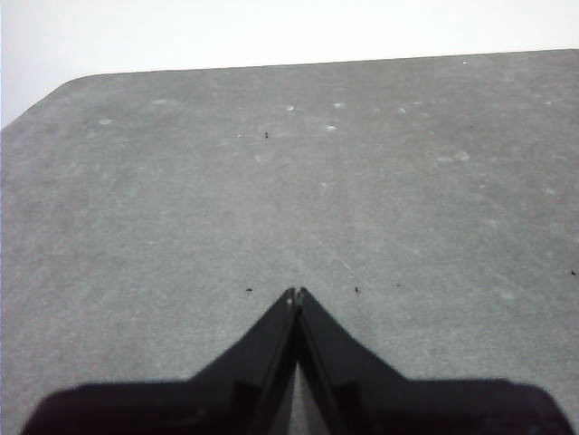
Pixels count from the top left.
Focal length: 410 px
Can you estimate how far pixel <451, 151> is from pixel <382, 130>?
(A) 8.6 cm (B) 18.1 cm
A
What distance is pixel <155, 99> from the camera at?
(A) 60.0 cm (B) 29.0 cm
A
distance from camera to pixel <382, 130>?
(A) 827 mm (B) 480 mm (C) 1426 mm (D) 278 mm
B
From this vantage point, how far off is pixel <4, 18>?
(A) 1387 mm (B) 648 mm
B
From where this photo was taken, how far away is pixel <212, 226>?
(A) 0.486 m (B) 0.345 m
B
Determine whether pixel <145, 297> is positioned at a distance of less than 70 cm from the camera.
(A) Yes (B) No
A
